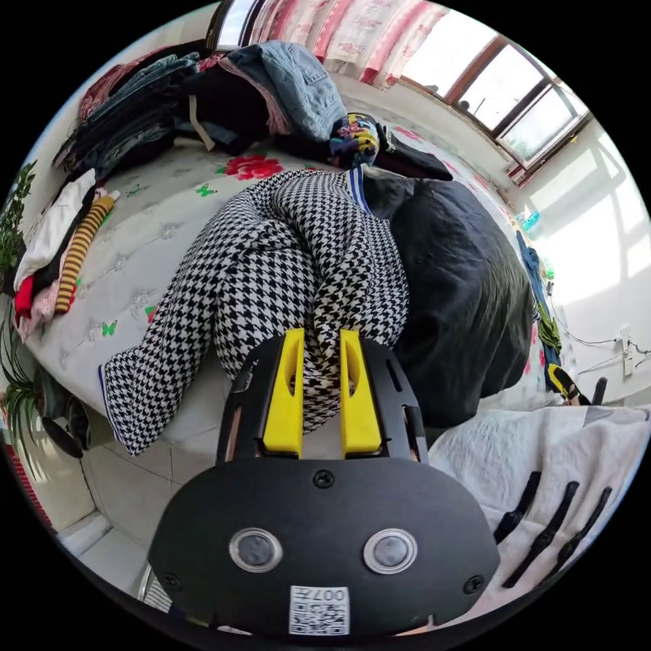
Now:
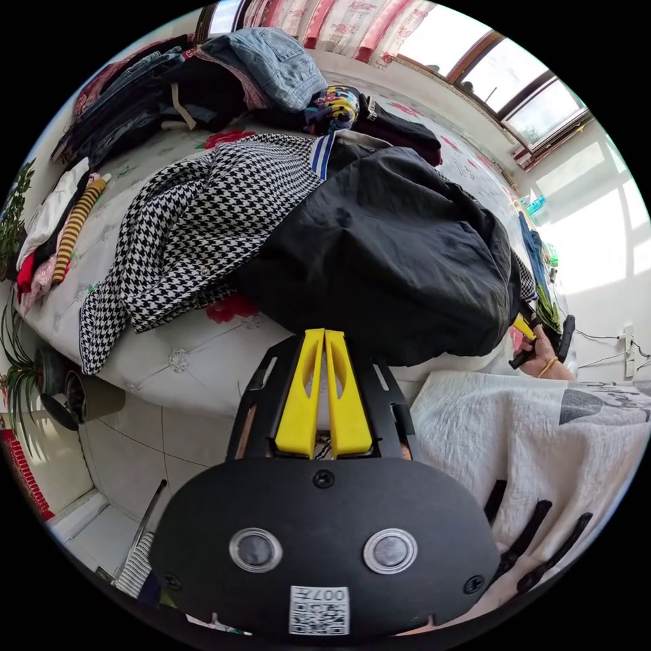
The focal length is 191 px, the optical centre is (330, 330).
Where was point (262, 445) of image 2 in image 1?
on the gripper
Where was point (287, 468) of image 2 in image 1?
on the gripper
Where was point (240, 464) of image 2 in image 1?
on the gripper
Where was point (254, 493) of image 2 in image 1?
on the gripper
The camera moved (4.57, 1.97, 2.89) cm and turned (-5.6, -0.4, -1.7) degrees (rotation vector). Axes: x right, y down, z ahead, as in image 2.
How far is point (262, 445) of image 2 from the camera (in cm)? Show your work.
Same point in image 1: it moves with the camera, so can't triangulate
Estimated depth ≈ 5.8 cm
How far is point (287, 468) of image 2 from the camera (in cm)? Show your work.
Same point in image 1: it moves with the camera, so can't triangulate
Estimated depth ≈ 4.8 cm
